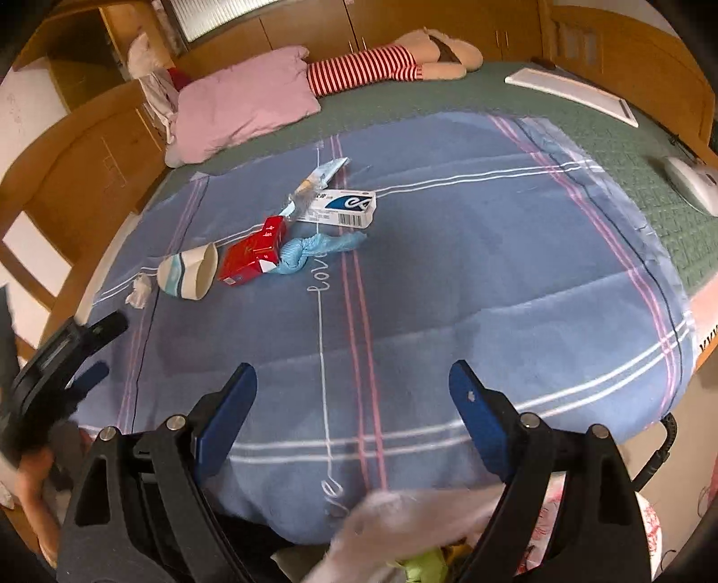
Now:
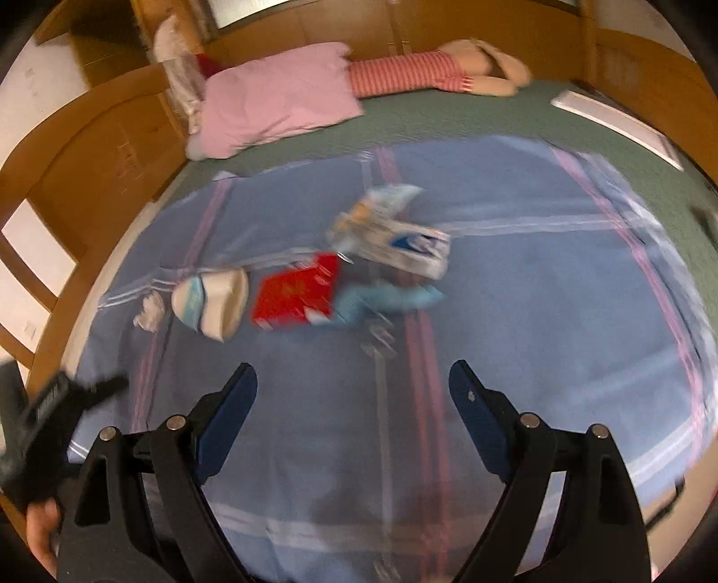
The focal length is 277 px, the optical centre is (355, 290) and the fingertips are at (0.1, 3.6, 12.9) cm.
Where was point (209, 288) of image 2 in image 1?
[187, 260]
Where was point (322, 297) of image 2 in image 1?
[271, 249]
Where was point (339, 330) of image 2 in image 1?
[286, 275]
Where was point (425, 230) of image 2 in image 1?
[357, 192]
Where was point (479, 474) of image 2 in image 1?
[407, 384]
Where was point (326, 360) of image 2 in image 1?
[276, 299]
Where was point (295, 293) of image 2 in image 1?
[251, 250]
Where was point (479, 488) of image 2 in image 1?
[406, 394]
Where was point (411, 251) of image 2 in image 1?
[344, 209]
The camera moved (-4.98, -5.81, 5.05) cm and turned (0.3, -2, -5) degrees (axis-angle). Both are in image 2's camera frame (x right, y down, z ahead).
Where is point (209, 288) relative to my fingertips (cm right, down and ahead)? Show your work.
Match in image 1: (187, 260)
Lens distortion: too large to triangulate
Depth ≈ 29.5 cm
Right of the camera ≈ -17.3 cm
Down from the camera ≈ -0.3 cm
Offset = (right, down, depth) - fingertips = (-17.3, -0.3, 29.5) - (0.1, 3.6, 12.9) = (-17.4, -3.9, 16.6) cm
Between the fingers? no
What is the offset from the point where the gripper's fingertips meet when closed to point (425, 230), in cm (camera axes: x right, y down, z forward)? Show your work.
Match in image 1: (357, 192)
Lens distortion: small
Without the rotation = (357, 192) rotated by (-0.3, 2, 5) degrees = (375, 194)
Disparity in x = 375 - 425 = -50 px
Pixels from centre = 375 - 355 = 20 px
Depth = (focal length * move right - pixels from centre * move ahead) / disparity = (277 * (-4.98) - 20 * 5.05) / (-50) = (-1379.46 - 101) / (-50) = -1480.46 / (-50) = 29.6 cm
Right of the camera ≈ 7.8 cm
Down from the camera ≈ -6.7 cm
Offset = (right, down, depth) - fingertips = (7.8, -6.7, 29.6) - (0.1, 3.6, 12.9) = (7.7, -10.3, 16.7) cm
Between the fingers? no
